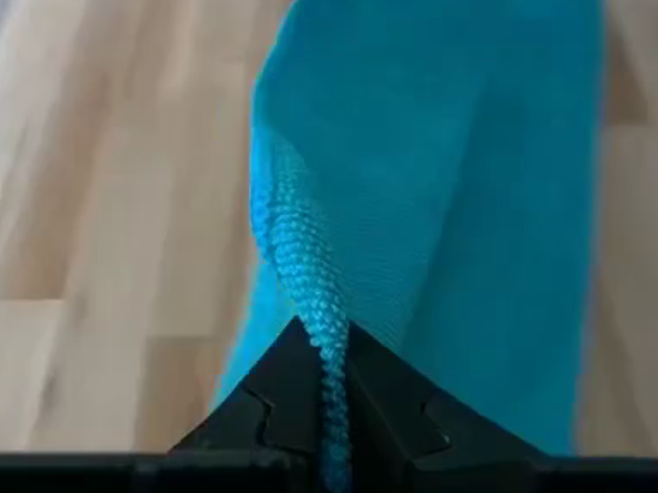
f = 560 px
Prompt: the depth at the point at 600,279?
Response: approx. 22.0 centimeters

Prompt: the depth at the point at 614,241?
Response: approx. 22.6 centimeters

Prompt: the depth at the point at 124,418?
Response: approx. 21.2 centimeters

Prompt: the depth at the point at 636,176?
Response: approx. 23.9 centimeters

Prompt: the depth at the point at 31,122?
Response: approx. 29.2 centimeters

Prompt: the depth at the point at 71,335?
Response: approx. 23.1 centimeters

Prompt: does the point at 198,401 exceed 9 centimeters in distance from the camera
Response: yes

